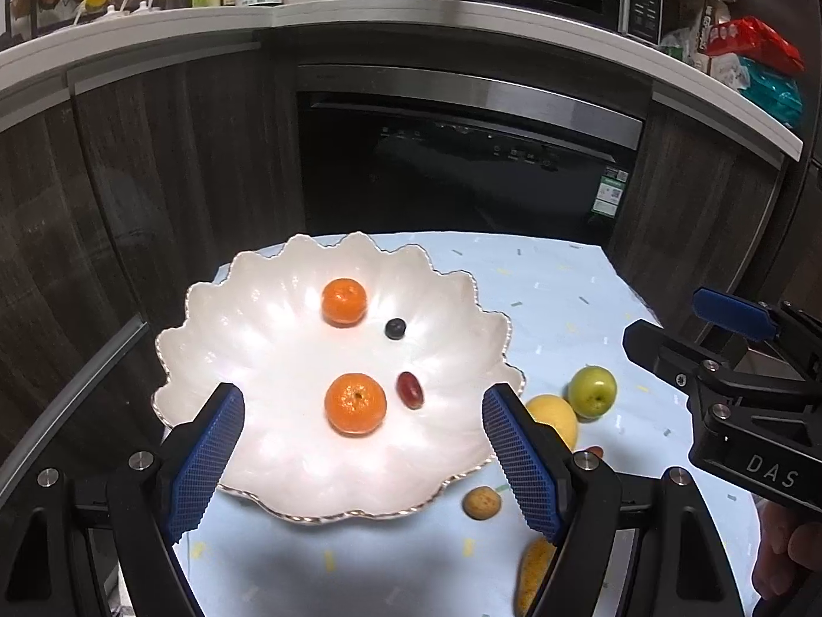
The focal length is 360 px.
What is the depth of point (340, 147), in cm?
61.5
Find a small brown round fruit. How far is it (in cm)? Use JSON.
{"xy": [482, 502], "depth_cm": 21.2}
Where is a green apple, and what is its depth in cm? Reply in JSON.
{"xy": [594, 392], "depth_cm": 25.9}
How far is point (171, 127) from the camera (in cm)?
40.5
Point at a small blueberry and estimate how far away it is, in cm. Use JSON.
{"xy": [395, 328], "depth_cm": 34.5}
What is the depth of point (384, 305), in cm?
37.2
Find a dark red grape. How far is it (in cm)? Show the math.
Location: (410, 389)
Endpoints: (401, 373), (418, 408)
Apparent size = √((418 − 401)² + (408 − 373)²) = 39 px
Physical size ≈ 3.3 cm
Distance from the camera = focal length × physical size / apparent size = 360 × 3.3 / 39 = 30.5 cm
